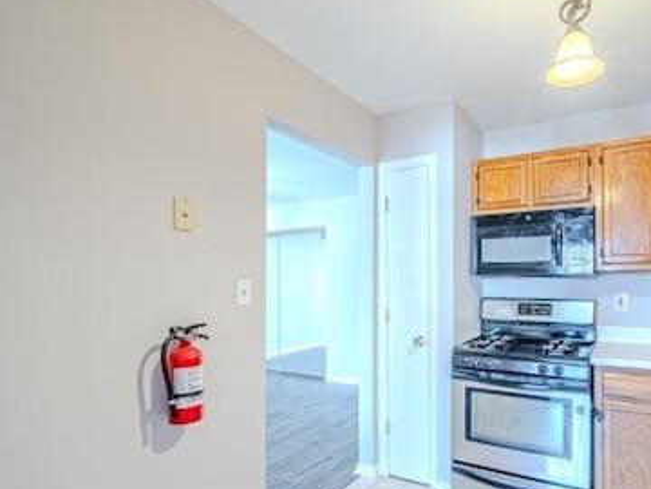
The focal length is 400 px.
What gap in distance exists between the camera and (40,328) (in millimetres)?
1390

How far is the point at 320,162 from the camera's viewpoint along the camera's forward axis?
3.84 metres

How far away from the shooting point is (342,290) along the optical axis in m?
5.27

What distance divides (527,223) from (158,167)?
1992 millimetres

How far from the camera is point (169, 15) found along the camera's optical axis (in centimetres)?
177

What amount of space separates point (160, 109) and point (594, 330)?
2.57m

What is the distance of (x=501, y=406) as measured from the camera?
6.59 feet

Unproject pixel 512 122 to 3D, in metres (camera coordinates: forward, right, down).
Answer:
(2.77, 1.41, -0.90)

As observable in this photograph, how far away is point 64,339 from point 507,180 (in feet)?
7.84

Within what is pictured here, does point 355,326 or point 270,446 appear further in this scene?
point 355,326

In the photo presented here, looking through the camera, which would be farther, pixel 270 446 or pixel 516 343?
pixel 270 446

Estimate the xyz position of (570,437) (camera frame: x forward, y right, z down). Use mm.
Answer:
(1755, 1279, 1007)

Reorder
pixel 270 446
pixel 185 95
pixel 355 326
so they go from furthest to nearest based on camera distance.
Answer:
1. pixel 355 326
2. pixel 270 446
3. pixel 185 95

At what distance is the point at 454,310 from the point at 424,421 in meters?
0.75

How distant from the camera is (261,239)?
2044 millimetres

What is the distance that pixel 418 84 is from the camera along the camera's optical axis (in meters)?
2.37

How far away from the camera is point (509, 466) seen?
1.93 meters

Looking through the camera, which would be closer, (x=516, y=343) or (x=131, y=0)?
(x=131, y=0)

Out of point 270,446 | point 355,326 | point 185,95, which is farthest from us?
point 355,326

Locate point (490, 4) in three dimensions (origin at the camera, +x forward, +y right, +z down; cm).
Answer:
(163, 71, -99)

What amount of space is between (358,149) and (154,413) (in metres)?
1.84

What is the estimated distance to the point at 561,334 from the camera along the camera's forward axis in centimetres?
230

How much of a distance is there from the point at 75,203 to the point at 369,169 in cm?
177
